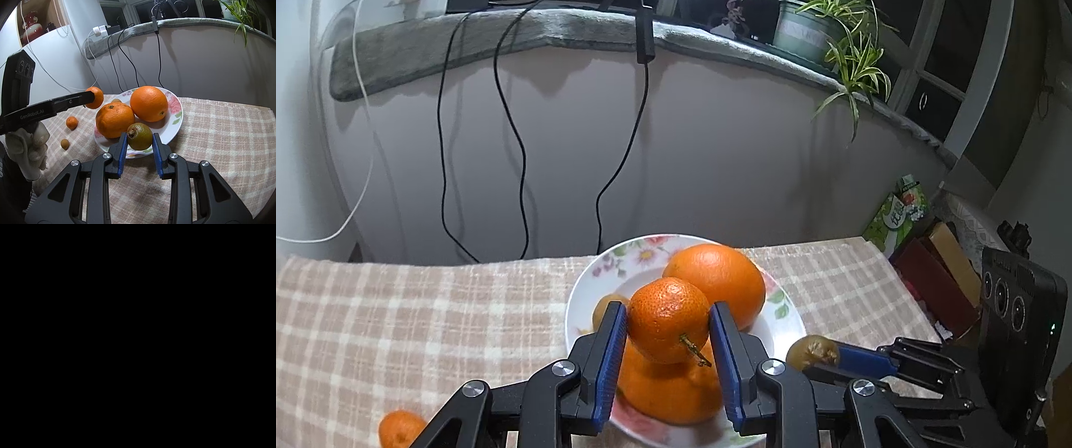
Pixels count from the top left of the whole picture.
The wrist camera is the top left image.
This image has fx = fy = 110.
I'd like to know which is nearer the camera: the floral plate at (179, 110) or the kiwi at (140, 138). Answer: the kiwi
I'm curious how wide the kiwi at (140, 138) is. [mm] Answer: 27 mm
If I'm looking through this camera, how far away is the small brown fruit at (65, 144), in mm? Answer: 216 mm
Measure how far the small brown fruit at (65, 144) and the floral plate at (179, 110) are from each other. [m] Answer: 0.280 m
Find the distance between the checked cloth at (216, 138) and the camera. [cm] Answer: 14.3 cm
